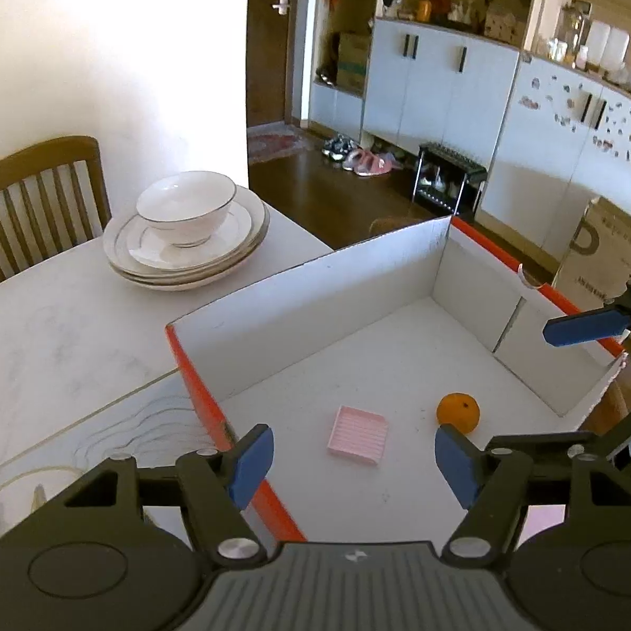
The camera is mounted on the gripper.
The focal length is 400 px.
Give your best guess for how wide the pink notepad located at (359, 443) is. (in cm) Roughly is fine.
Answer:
4 centimeters
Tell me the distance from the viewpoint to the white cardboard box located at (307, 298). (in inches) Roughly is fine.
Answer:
12 inches
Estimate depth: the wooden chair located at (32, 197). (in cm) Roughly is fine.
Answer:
76 centimeters
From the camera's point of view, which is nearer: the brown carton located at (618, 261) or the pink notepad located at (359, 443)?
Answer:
The pink notepad
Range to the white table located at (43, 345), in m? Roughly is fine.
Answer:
0.34 meters
